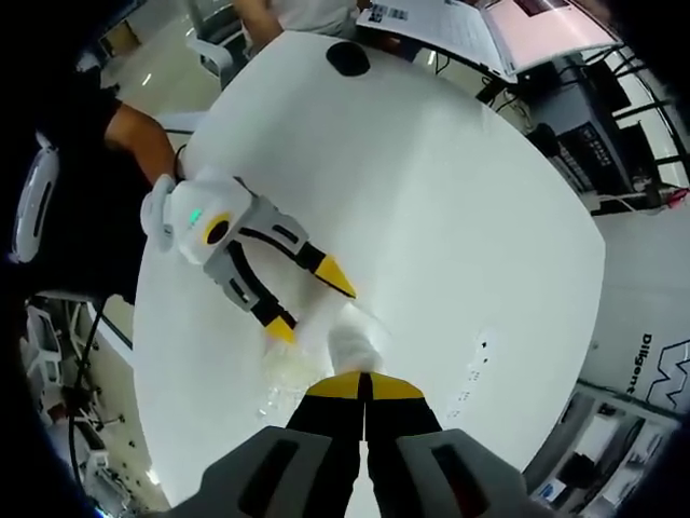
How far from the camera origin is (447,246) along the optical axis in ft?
1.057

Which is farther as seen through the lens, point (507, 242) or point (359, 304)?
point (507, 242)

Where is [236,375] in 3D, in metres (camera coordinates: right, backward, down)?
(-0.176, -0.266, 0.155)

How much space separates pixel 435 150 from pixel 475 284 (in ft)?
0.755

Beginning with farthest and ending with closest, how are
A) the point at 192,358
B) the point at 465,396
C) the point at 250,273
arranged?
the point at 465,396 > the point at 192,358 > the point at 250,273

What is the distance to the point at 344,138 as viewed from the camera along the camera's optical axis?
0.965ft

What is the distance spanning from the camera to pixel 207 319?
0.260m

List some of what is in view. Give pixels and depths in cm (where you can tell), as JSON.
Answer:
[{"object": "cup", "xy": [283, 371], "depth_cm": 27.8}, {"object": "bottle", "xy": [355, 343]}]

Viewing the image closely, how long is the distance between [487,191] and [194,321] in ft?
1.707

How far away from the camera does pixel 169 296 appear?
24.7 cm

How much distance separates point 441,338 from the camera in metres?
0.321

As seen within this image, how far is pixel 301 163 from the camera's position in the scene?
0.930ft

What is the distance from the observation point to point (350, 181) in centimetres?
29.6

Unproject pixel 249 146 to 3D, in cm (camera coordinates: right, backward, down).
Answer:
(-15.9, -26.9, -18.0)

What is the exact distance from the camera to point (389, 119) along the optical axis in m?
0.306

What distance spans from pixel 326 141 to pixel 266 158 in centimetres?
8.9

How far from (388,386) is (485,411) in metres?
0.435

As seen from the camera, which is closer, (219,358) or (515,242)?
(219,358)
